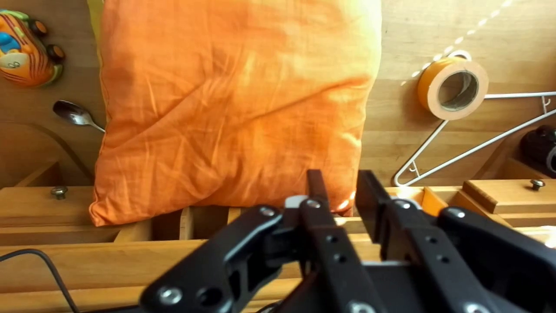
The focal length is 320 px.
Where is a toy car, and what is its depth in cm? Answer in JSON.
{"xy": [24, 49], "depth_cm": 50.8}
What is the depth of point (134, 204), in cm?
41.9
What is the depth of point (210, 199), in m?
0.467
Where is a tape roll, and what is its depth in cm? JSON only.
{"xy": [453, 89], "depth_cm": 66.6}
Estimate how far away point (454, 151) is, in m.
0.735
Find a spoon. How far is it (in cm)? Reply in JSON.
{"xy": [71, 112], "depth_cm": 58.9}
